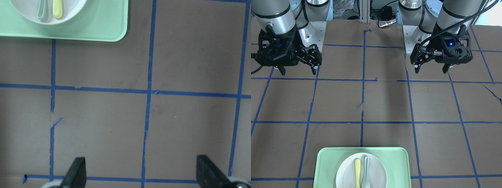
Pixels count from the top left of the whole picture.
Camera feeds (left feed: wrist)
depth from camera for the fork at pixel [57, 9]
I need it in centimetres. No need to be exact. Around 43 cm
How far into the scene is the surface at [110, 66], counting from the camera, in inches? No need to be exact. Around 18 in
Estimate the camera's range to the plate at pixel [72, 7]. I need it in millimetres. Around 435 mm
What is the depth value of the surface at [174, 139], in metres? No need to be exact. Around 0.48 m
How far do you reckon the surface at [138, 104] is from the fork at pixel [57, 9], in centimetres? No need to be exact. Around 30 cm
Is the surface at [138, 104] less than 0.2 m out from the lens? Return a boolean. False
